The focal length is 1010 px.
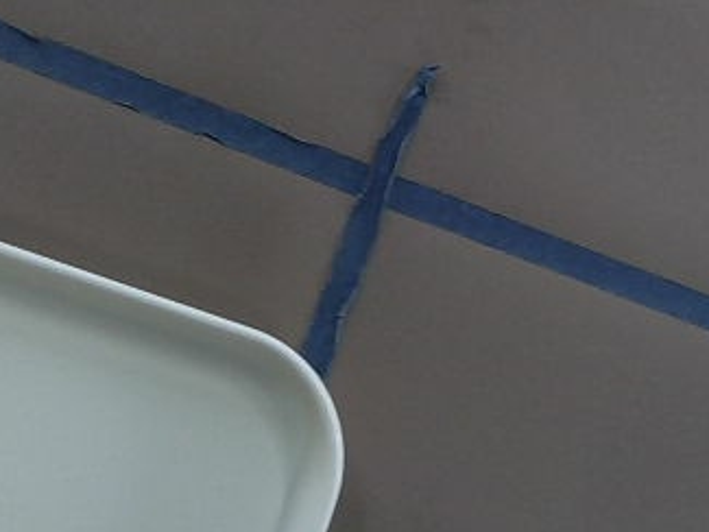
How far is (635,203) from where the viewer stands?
29.8cm

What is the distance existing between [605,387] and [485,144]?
0.255 ft

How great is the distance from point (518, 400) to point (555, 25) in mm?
112

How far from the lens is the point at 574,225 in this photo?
0.965 ft

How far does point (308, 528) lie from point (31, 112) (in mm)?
130

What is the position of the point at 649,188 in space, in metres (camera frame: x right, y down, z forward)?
(0.088, -0.023, 0.300)

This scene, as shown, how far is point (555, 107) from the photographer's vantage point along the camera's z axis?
296mm

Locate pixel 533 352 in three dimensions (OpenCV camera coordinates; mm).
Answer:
(51, 24, 288)

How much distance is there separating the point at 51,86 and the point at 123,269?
5.2 cm

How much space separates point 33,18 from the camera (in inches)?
10.69

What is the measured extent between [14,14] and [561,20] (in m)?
0.156

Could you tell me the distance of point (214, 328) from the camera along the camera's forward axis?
262 millimetres

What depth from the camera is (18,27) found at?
10.65 inches

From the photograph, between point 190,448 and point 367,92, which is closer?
point 190,448

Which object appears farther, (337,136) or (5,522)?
(337,136)

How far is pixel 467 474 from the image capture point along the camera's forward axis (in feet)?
0.921

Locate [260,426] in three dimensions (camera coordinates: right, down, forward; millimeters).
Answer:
(-24, 42, 269)

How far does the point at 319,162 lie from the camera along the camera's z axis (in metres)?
0.281

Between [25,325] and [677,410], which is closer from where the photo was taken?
[25,325]

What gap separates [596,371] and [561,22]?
10.4cm

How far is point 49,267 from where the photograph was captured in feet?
0.842
